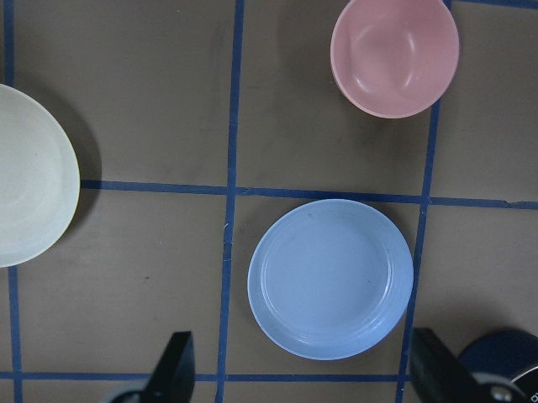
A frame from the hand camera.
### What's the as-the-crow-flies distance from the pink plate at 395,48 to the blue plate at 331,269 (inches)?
That's roughly 10.6 inches.

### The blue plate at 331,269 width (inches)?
Looks like 7.8 inches.

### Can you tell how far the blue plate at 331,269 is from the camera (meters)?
Estimated at 0.485 meters.

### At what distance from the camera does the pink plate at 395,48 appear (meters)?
Looks like 0.441 meters.

